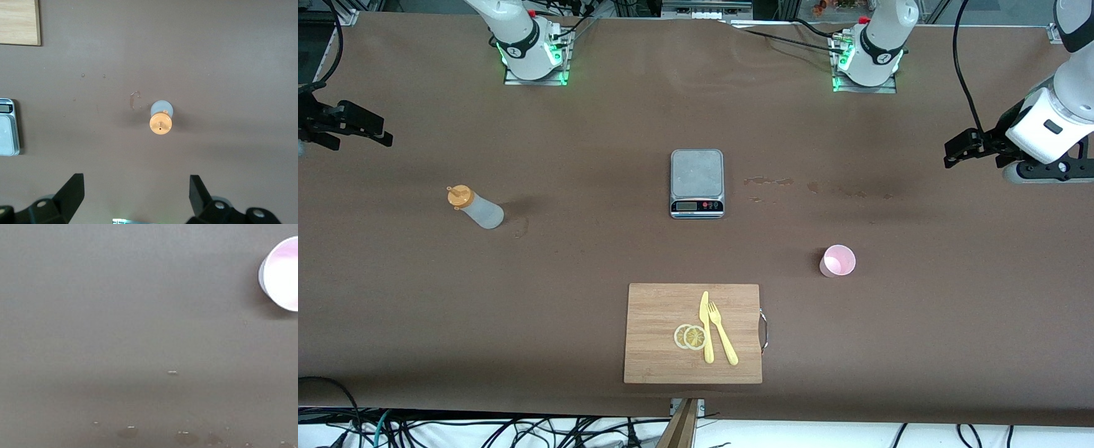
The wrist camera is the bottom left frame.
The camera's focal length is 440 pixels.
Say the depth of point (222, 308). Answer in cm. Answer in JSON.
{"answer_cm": 53.3}
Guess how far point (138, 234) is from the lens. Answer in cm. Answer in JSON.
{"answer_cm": 52.7}
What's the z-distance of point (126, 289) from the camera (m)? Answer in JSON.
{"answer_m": 0.535}
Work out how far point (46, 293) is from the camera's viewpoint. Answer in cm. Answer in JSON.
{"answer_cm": 53.9}
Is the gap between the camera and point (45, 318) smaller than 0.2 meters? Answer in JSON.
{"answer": false}
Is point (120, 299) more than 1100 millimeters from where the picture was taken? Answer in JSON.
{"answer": false}
